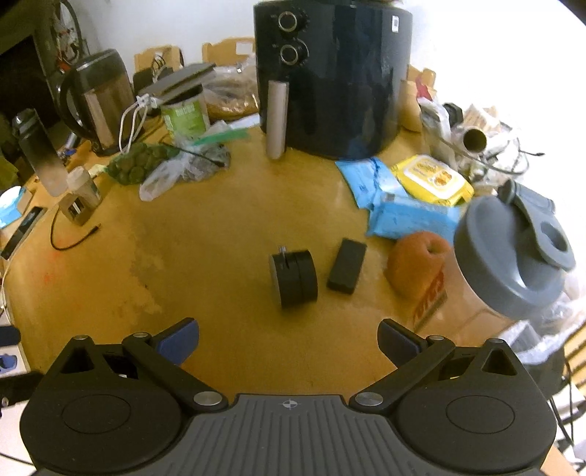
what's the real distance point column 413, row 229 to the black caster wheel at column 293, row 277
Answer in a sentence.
From point column 413, row 229 to the black caster wheel at column 293, row 277 it is 17.3 centimeters.

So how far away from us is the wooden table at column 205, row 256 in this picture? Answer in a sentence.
From where the picture was taken, the wooden table at column 205, row 256 is about 34.8 centimeters away.

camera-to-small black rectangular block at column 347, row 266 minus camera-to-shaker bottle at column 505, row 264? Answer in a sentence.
Relative to the shaker bottle at column 505, row 264, the small black rectangular block at column 347, row 266 is further back by 19.6 centimeters.

